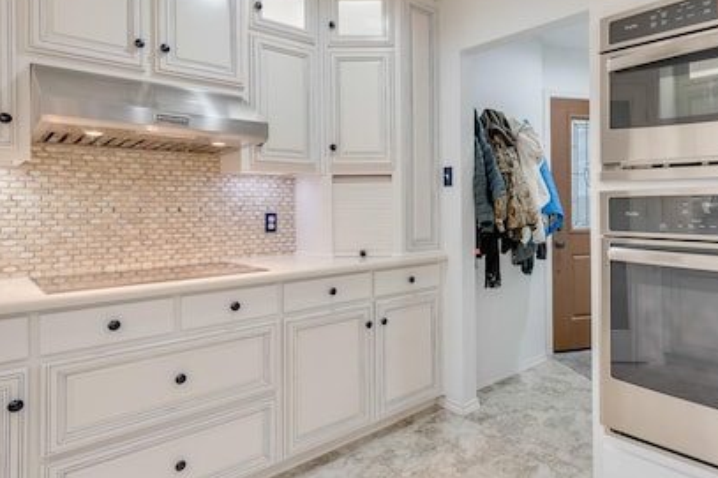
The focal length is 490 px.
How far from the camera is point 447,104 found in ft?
9.54

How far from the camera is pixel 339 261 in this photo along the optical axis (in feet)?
8.86

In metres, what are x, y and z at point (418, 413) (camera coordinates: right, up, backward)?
(0.38, -1.04, -2.97)

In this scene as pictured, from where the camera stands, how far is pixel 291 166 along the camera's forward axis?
8.83 ft

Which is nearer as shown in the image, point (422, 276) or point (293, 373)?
point (293, 373)

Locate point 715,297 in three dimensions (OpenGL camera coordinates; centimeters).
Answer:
(89, -15, -112)

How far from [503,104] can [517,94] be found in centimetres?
19

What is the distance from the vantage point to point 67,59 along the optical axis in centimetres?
206

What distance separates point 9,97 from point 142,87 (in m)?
0.43

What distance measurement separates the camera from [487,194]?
9.72 feet

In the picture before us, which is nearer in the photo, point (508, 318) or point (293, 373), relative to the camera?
point (293, 373)

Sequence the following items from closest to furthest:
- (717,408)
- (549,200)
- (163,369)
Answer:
(717,408), (163,369), (549,200)

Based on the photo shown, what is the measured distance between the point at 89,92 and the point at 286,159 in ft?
3.05

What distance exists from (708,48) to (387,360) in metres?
2.11

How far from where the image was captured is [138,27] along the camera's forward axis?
2.20 meters

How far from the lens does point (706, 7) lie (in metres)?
1.08

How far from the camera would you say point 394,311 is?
2.74 m

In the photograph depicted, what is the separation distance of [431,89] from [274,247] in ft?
4.41

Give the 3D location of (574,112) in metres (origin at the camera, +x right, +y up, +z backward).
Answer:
(1.75, 1.03, -3.71)

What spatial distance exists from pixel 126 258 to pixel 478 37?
7.07 ft

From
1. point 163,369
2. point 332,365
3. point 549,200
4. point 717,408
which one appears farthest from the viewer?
point 549,200

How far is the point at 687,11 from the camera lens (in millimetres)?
1119

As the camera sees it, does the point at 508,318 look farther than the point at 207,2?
Yes
